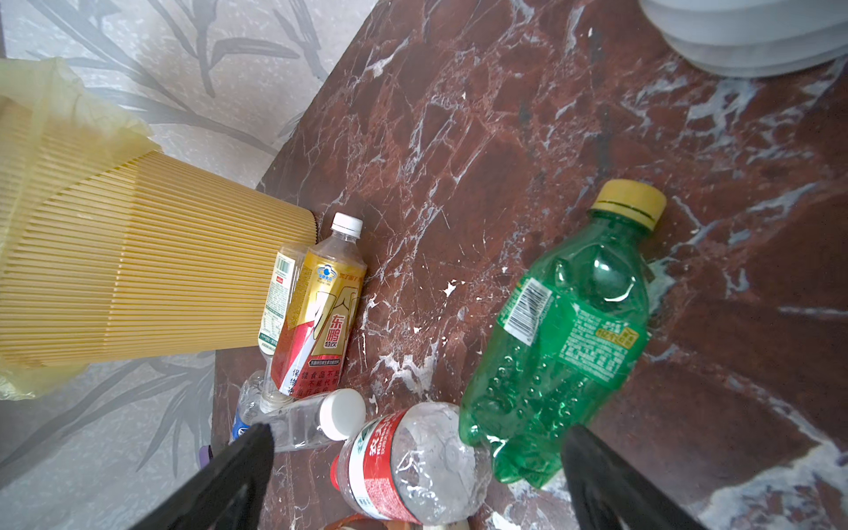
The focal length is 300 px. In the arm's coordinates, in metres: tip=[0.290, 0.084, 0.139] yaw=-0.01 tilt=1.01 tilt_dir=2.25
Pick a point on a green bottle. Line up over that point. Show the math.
Green bottle: pixel (569, 335)
Going straight down, the gripper lands at: (532, 400)
Error right in the picture ≈ 0.019 m
Error up in the picture ≈ 0.030 m
Picture right, in the arm's axes = (cos(yaw), sin(yaw)) = (cos(-0.01), sin(-0.01)) = (1.000, -0.010)
Picture up, in the arm's axes = (-sin(yaw), cos(yaw)) = (0.010, 1.000)
Move = error right × picture right + error up × picture up = 0.019 × (1.000, -0.010) + 0.030 × (0.010, 1.000) = (0.019, 0.030) m
New position = tip + move = (0.290, 0.084) + (0.019, 0.030) = (0.309, 0.114) m
Length of the move = √(0.019² + 0.030²) = 0.036 m
Lined up to begin with (within 0.02 m)? 0.036 ≥ 0.02, so no
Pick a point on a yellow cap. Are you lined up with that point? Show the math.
Yellow cap: pixel (631, 199)
Going straight down, the gripper lands at: (532, 400)
Error right in the picture ≈ 0.056 m
Error up in the picture ≈ 0.092 m
Picture right, in the arm's axes = (cos(yaw), sin(yaw)) = (cos(-0.01), sin(-0.01)) = (1.000, -0.010)
Picture up, in the arm's axes = (-sin(yaw), cos(yaw)) = (0.010, 1.000)
Move = error right × picture right + error up × picture up = 0.056 × (1.000, -0.010) + 0.092 × (0.010, 1.000) = (0.057, 0.091) m
New position = tip + move = (0.290, 0.084) + (0.057, 0.091) = (0.347, 0.175) m
Length of the move = √(0.057² + 0.091²) = 0.107 m
Lined up (within 0.02 m)? 0.107 ≥ 0.02, so no
